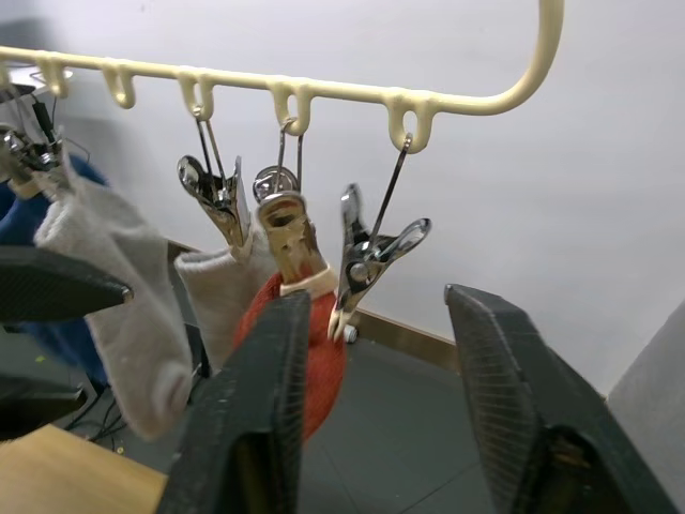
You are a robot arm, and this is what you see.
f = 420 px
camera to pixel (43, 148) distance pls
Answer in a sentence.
Pixel (43, 148) lies at roughly 0.235 m from the camera.
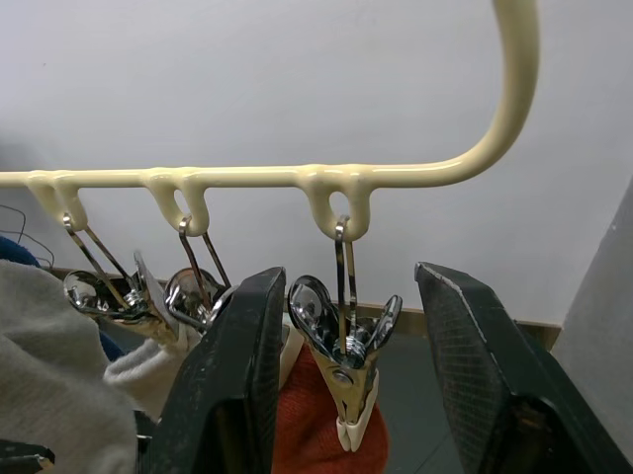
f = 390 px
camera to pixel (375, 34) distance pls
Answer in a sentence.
Pixel (375, 34) lies at roughly 0.693 m from the camera.
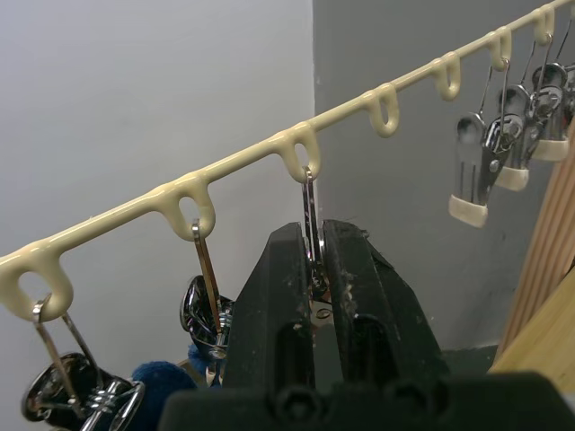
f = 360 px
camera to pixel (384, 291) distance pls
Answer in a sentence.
Pixel (384, 291) lies at roughly 0.069 m from the camera.
